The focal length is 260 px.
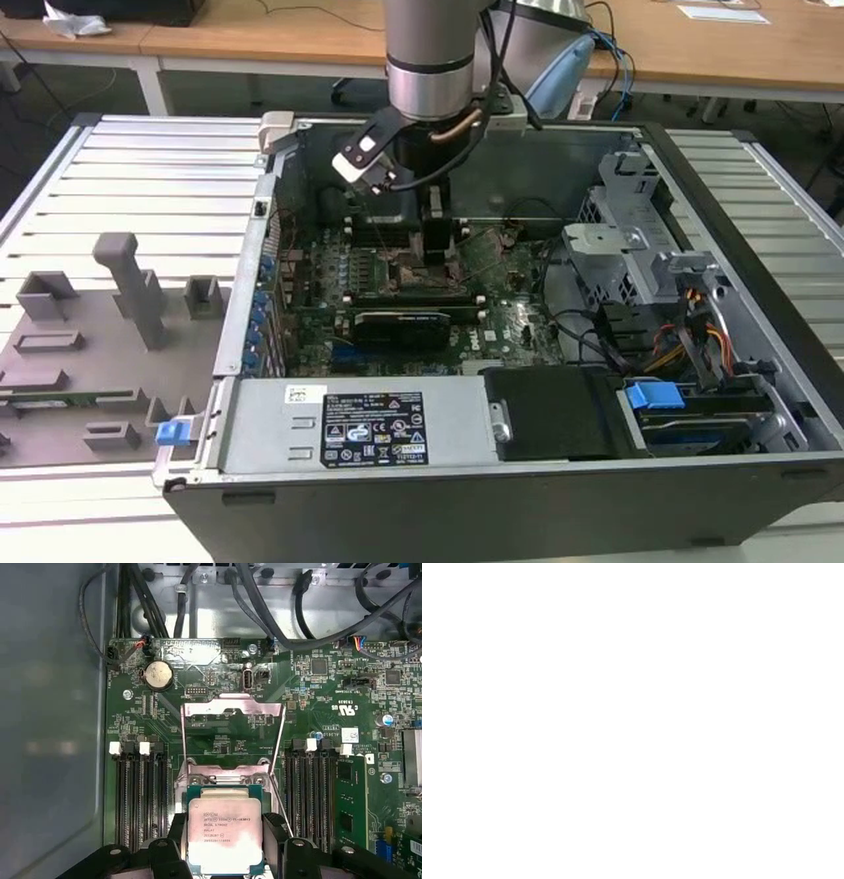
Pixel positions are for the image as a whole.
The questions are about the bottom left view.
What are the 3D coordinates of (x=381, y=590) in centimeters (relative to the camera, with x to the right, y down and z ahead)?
(14.8, -11.5, 22.2)

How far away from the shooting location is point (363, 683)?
0.192 meters

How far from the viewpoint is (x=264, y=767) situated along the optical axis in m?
0.190

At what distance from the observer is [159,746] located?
177mm

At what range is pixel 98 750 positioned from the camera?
0.187 m

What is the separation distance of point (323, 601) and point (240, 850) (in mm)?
206

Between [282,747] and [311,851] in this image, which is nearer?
[311,851]

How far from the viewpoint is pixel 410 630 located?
0.681ft

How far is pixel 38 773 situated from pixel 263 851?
0.415 feet

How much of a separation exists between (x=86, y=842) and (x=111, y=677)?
117 mm

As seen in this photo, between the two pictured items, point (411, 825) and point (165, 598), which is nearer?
point (411, 825)

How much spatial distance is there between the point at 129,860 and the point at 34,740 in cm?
6.9

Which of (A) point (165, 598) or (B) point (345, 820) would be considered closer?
(B) point (345, 820)

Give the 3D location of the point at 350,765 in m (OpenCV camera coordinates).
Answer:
(0.094, 0.028, 0.173)

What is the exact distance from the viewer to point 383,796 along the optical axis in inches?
7.68

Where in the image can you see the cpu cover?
(232, 705)

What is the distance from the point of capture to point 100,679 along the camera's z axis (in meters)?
0.191

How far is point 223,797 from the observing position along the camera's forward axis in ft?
0.517
